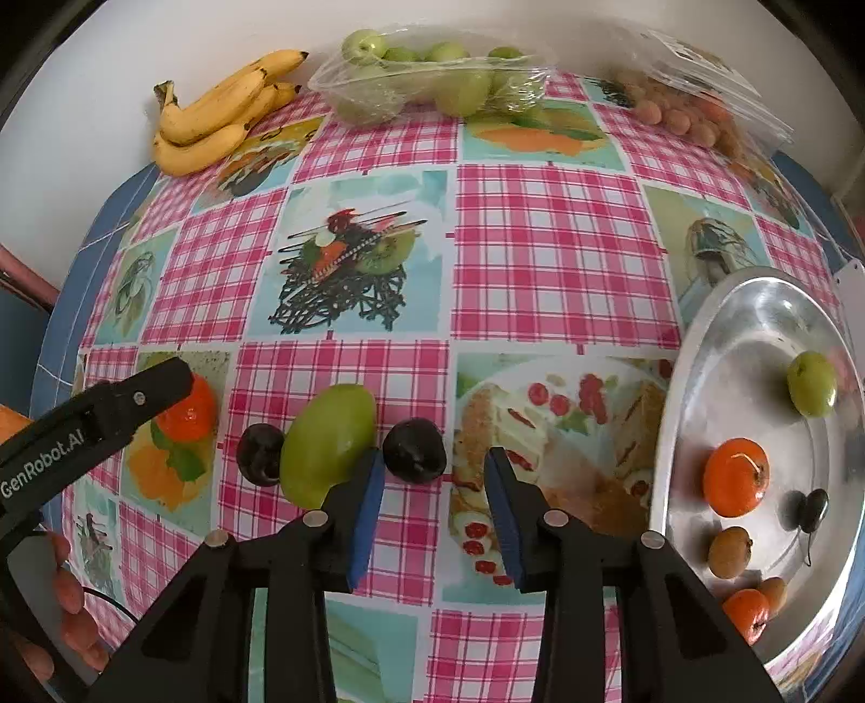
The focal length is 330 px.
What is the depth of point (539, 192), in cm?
17.3
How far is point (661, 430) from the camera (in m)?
0.100
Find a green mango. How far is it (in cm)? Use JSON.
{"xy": [327, 444], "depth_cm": 11.6}
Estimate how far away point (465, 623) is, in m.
0.118
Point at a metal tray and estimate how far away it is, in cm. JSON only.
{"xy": [698, 346], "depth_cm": 10.6}
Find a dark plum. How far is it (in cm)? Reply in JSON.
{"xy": [415, 450], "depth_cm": 12.4}
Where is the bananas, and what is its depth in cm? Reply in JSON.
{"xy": [217, 125], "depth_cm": 21.7}
